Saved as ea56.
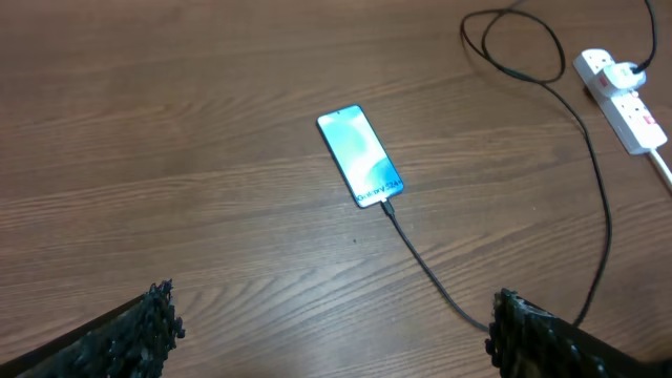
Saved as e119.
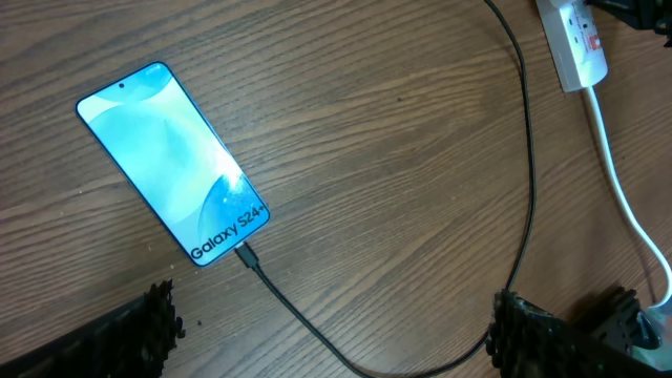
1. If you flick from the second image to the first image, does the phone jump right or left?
Right
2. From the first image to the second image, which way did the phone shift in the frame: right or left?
Left
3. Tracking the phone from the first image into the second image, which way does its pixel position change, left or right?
Left
